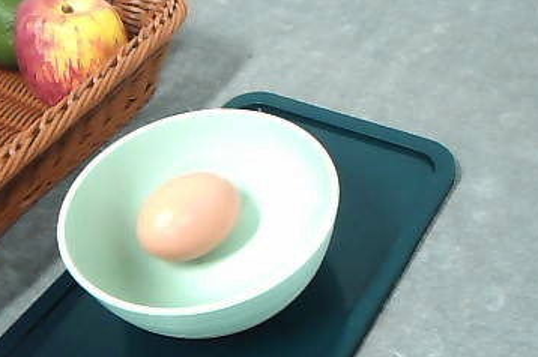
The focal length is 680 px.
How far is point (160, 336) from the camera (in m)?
0.345
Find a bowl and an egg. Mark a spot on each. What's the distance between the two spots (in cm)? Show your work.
Bowl: at (120, 174), depth ≈ 35.3 cm
Egg: at (188, 216), depth ≈ 34.5 cm
Gap across the image ≈ 4.2 cm
Depth gap = 35.3 - 34.5 = 0.8 cm
Distance = √(gap across the image² + depth gap²) = √(4.2² + 0.8²) = 4.3 cm
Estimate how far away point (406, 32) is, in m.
0.499
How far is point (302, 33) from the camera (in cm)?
50.9
